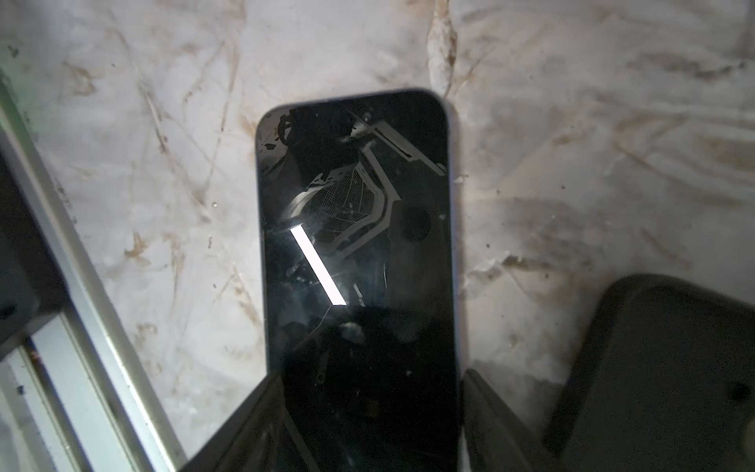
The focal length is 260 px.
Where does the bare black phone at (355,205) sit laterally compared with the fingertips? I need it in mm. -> 5 mm left
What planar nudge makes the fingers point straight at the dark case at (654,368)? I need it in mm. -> 91 mm right / 13 mm up
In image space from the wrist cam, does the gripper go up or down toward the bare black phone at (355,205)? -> up
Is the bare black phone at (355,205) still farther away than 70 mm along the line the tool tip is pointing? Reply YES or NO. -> NO
